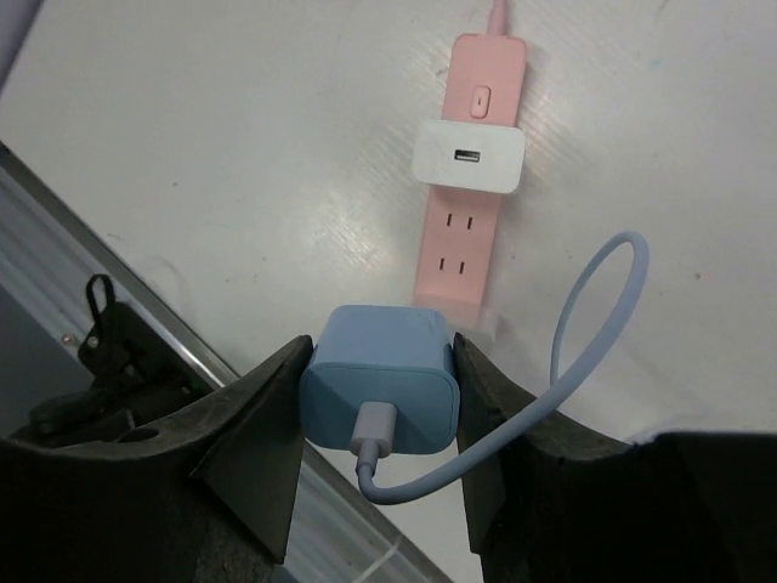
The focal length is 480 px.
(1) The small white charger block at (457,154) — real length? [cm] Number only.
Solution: 5.3
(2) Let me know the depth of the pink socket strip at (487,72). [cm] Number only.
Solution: 27.7
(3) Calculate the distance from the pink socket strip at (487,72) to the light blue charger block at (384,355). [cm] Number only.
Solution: 21.4
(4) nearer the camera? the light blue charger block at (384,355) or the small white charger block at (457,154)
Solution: light blue charger block
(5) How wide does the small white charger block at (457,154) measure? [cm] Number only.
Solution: 3.1
